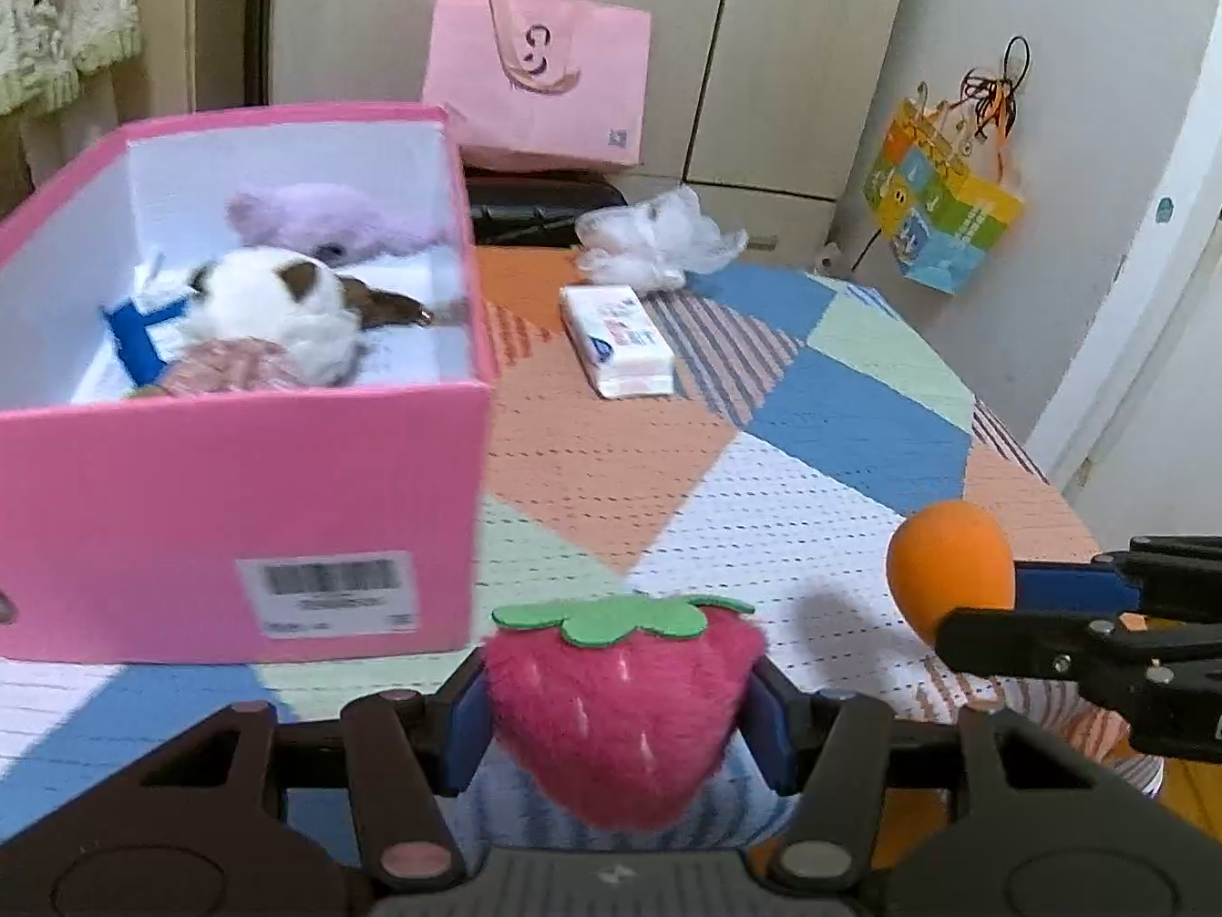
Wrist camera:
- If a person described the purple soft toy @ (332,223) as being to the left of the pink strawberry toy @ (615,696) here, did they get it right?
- Yes
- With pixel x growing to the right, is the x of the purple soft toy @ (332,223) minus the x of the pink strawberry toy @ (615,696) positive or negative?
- Negative
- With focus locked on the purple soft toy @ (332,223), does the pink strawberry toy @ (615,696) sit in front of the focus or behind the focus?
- In front of the focus
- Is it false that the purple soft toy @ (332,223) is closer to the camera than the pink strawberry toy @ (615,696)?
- Yes
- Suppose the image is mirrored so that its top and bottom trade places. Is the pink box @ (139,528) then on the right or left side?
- Left
